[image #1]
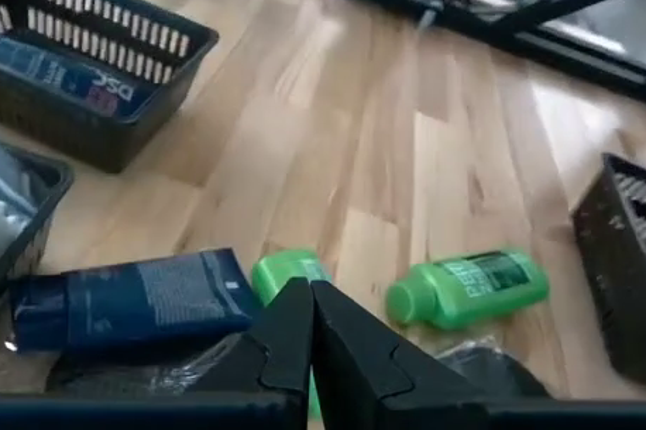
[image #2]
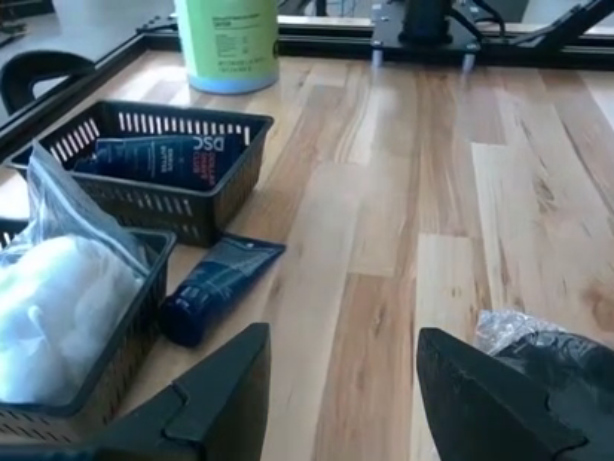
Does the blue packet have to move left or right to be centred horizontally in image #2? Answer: right
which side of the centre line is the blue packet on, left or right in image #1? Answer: left
